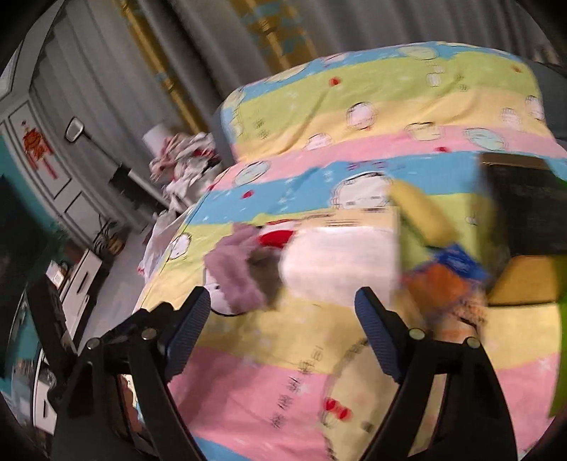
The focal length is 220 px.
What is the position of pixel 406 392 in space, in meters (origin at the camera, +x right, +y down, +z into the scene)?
(0.032, 0.042, 0.039)

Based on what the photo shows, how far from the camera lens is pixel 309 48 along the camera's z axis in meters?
0.68

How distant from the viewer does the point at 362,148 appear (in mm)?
407

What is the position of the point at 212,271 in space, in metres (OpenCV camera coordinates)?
(-0.105, 0.056, 0.302)

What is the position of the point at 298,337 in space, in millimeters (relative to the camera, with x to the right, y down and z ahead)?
(15, 114, 218)

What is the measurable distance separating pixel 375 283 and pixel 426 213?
0.297 feet

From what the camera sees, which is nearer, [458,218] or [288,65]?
[458,218]

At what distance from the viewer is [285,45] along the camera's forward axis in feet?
2.16

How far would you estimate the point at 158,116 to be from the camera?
1.00 m

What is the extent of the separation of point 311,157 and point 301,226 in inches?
10.41

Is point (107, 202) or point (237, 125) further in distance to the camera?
point (107, 202)

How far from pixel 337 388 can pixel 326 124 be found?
540 millimetres

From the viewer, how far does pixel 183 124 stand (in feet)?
3.44

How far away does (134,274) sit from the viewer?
1.43 metres

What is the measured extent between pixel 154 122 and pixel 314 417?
1474 millimetres

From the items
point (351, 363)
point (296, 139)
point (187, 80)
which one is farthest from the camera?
point (187, 80)

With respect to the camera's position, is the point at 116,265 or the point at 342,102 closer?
the point at 342,102

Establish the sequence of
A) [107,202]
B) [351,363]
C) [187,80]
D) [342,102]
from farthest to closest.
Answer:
[107,202] > [187,80] > [342,102] > [351,363]

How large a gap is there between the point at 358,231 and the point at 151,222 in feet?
6.48

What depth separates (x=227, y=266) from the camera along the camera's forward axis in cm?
28.2

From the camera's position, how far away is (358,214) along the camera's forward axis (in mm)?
231

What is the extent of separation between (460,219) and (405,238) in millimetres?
97

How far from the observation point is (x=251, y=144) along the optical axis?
0.59m
